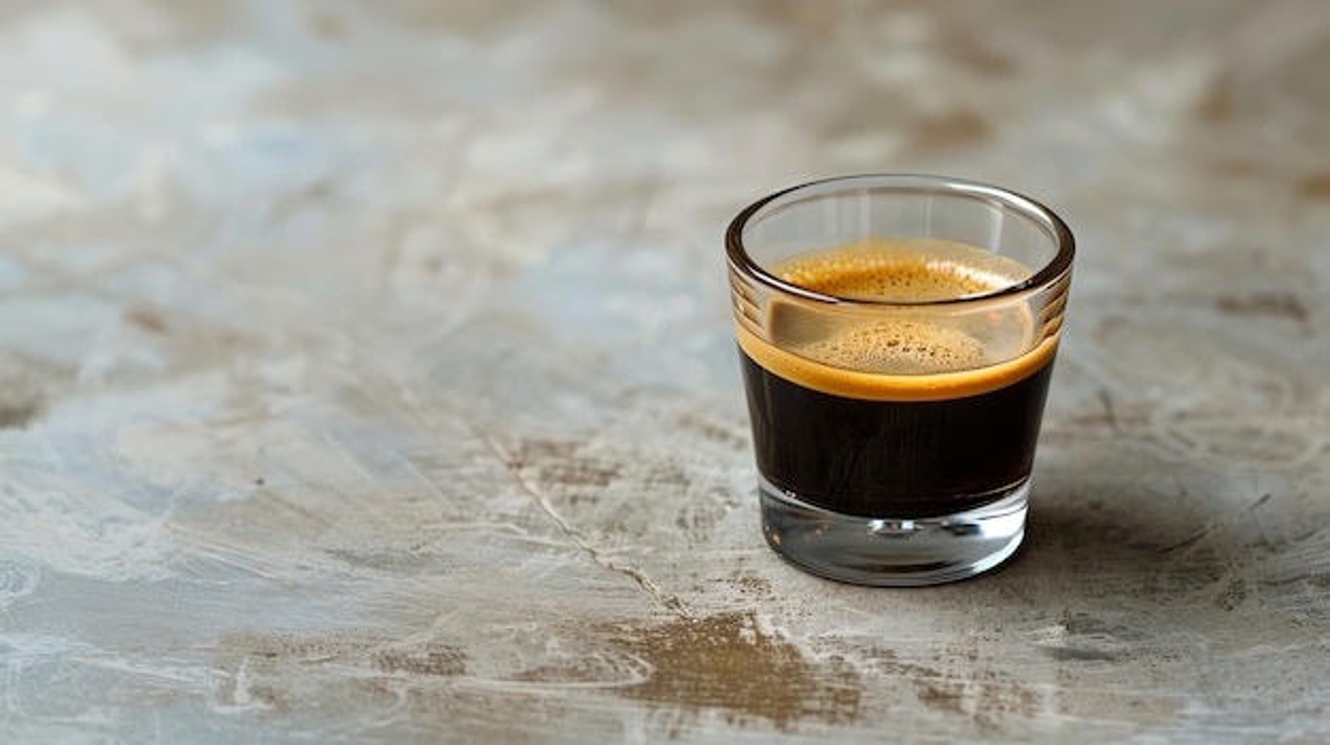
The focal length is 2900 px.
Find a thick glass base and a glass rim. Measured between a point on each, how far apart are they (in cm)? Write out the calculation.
Thick glass base: pixel (893, 540), depth ~ 52.7 cm
Glass rim: pixel (908, 187), depth ~ 55.4 cm
Offset across the image ~ 6.6 cm
Depth offset = 55.4 - 52.7 = 2.7 cm
Total distance = sqrt(offset across the image**2 + depth offset**2) = sqrt(6.6**2 + 2.7**2) = 7.1 cm
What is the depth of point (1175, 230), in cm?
70.6
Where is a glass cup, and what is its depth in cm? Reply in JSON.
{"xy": [895, 370], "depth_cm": 51.0}
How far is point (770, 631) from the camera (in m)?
0.519
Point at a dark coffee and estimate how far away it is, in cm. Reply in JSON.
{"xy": [895, 387], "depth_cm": 50.9}
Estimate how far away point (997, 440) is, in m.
0.519
